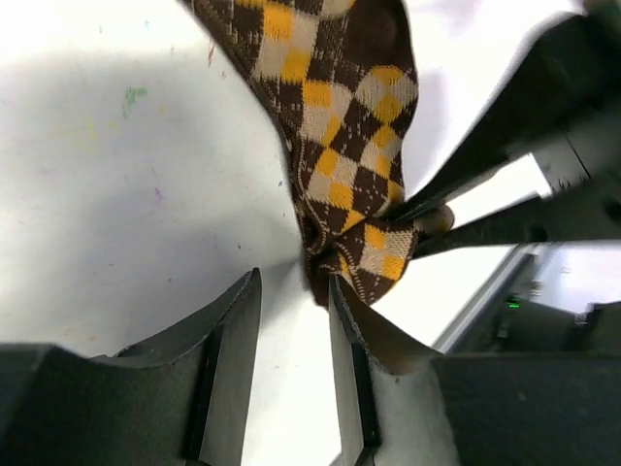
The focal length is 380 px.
Q: Moving forward 1 in along where it's aimed, does the hand stay short of the checkered fabric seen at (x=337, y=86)? Yes or no?
A: Yes.
Q: In this picture, the checkered fabric is left of the gripper or right?
A: Right.
